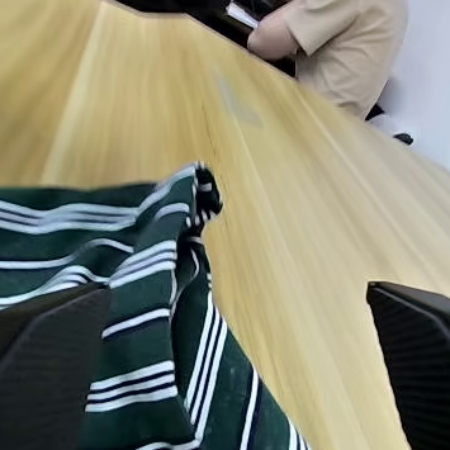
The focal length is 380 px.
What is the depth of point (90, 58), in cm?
34.0
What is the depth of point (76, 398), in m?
0.082
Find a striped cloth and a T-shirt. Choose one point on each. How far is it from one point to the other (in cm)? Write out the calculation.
Striped cloth: pixel (188, 448), depth ≈ 13.4 cm
T-shirt: pixel (349, 25), depth ≈ 88.7 cm
Offset across the image ≈ 65.1 cm
Depth offset = 88.7 - 13.4 = 75.3 cm
Total distance = √(offset across the image² + depth offset²) = √(65.1² + 75.3²) = 99.5 cm
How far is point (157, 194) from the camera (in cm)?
21.9
